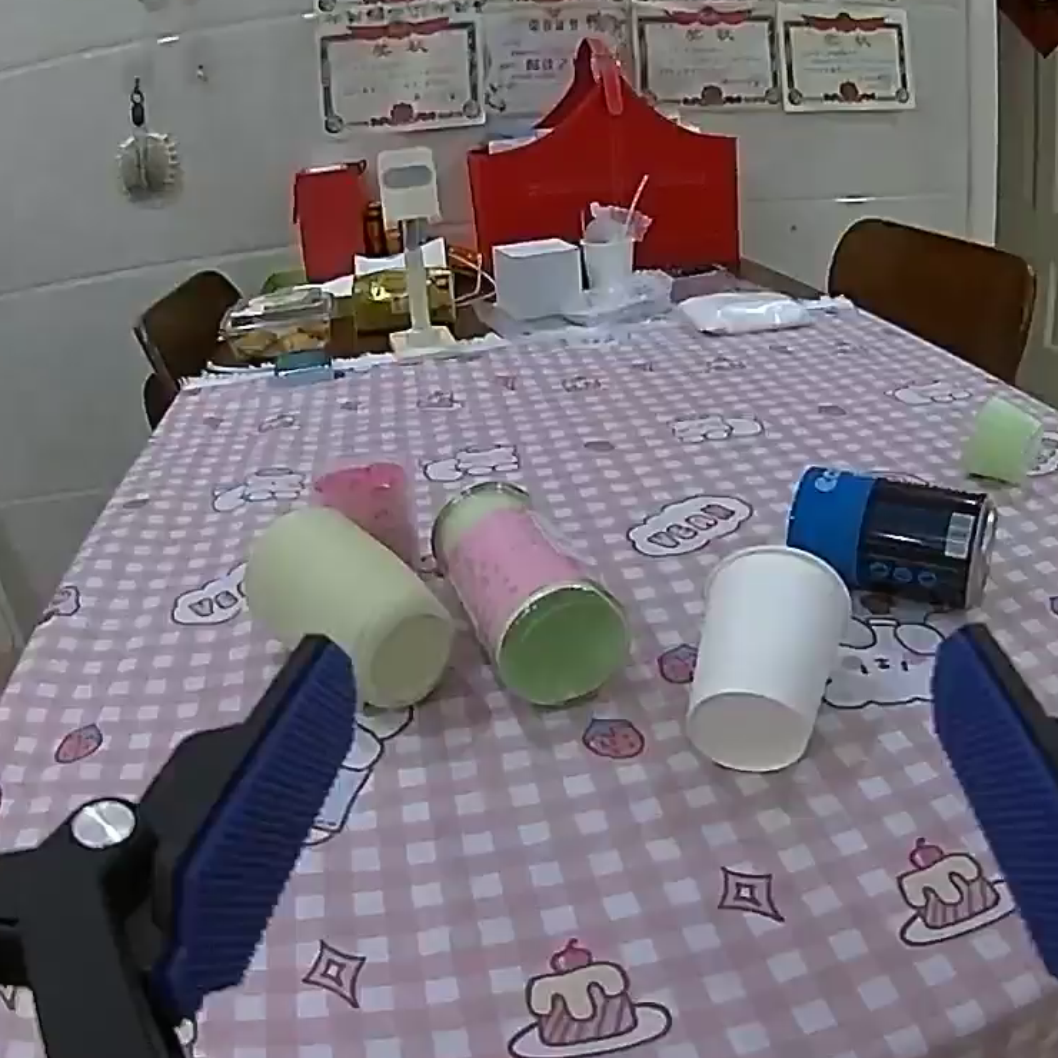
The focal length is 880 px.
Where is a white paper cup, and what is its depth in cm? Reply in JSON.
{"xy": [778, 604], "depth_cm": 38.0}
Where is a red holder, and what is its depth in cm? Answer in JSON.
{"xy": [604, 139], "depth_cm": 127.8}
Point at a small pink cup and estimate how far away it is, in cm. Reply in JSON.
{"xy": [365, 493], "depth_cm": 49.3}
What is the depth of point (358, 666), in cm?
38.0
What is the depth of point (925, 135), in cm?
164.8
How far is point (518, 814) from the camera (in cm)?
34.2
